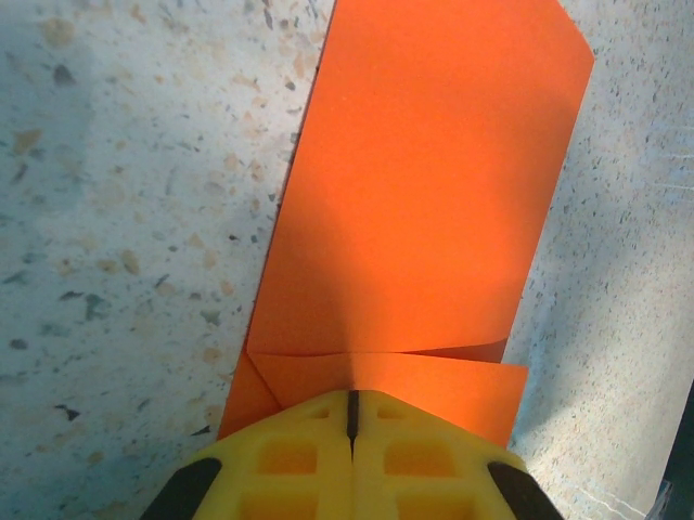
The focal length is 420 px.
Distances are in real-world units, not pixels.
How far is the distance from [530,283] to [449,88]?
0.079 m

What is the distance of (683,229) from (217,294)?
0.320m

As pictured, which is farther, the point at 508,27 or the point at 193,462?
the point at 508,27

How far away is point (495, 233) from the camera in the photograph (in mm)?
118

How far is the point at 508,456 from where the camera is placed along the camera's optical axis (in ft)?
0.215

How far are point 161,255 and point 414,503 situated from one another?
51 mm

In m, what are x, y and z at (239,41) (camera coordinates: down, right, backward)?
(-0.032, -0.016, -0.061)

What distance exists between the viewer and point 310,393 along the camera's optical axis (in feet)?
0.282

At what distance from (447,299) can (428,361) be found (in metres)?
0.017

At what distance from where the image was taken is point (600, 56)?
138 mm

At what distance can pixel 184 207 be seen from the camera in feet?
0.202

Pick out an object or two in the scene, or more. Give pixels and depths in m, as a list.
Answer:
- orange paper (423, 195): 0.094 m

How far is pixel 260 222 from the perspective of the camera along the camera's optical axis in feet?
0.231

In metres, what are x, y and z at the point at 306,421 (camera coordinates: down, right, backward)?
(0.029, -0.007, -0.076)

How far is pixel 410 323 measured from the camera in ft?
0.335

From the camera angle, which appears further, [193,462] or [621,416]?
[621,416]

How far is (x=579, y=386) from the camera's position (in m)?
0.205

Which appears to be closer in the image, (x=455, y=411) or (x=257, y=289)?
(x=257, y=289)
